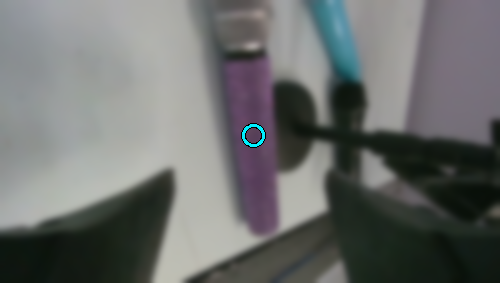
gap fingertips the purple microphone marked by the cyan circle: 8.7cm
